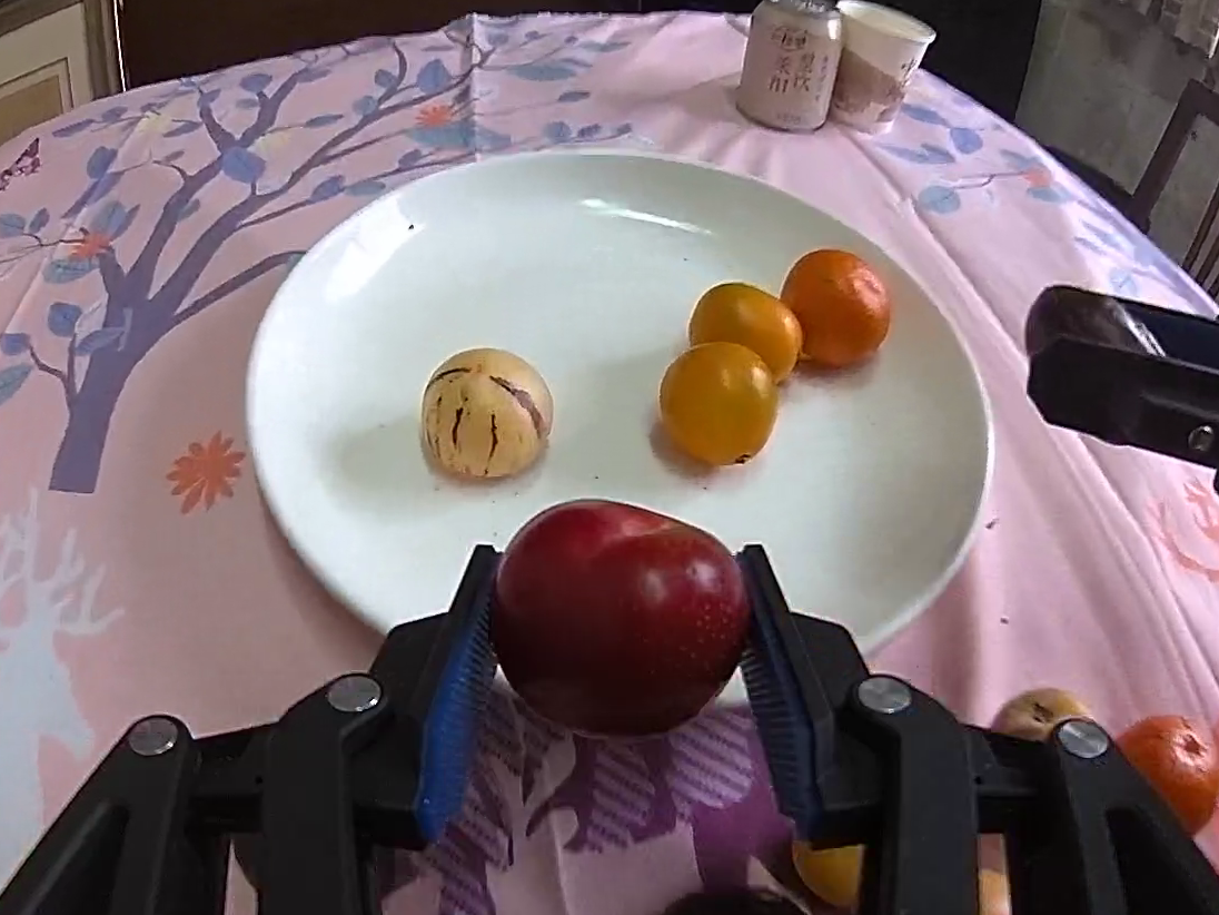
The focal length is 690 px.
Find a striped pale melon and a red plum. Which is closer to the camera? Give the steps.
Striped pale melon: at (485, 413), depth ≈ 19.5 cm
Red plum: at (622, 622), depth ≈ 9.6 cm
Comparison: 9.6 < 19.5
Closer: red plum
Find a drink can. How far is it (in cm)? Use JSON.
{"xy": [789, 57], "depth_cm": 39.9}
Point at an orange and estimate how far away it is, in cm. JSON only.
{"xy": [835, 307], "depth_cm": 24.4}
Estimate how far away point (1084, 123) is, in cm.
123.2
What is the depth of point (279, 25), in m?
0.881
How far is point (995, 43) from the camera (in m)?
1.201
